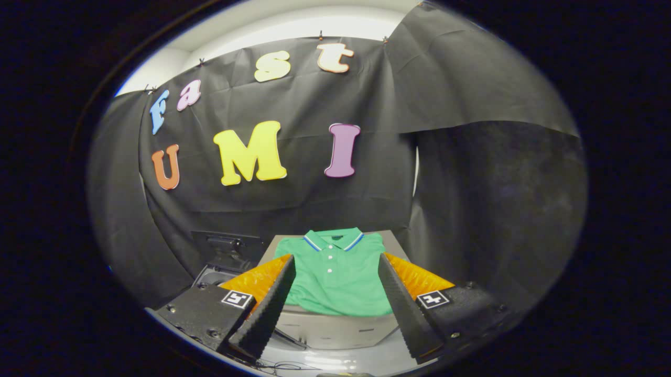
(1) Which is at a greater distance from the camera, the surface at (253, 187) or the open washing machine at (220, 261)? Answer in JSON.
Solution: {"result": "surface at (253, 187)"}
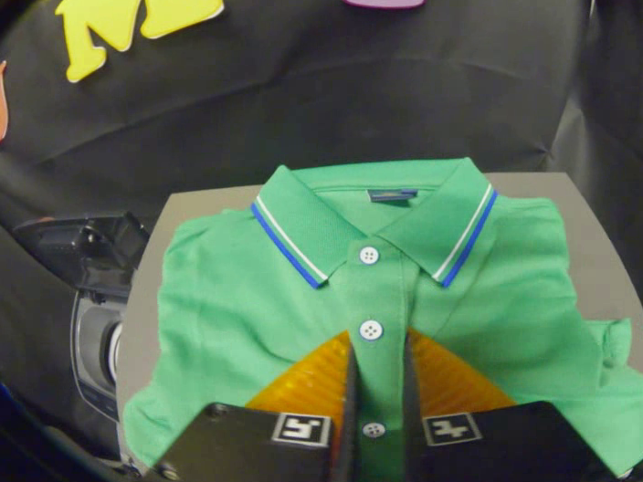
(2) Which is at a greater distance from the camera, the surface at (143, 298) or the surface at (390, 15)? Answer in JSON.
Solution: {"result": "surface at (390, 15)"}
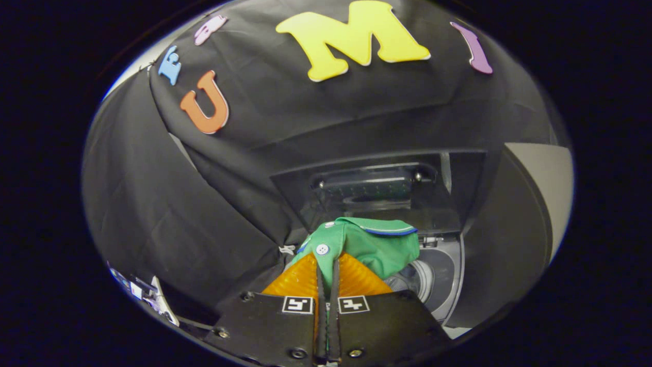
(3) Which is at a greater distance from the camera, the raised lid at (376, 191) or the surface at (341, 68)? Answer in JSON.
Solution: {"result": "surface at (341, 68)"}
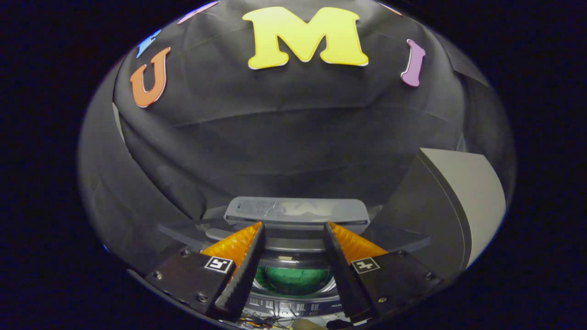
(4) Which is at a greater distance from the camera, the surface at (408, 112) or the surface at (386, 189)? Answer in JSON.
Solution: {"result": "surface at (386, 189)"}
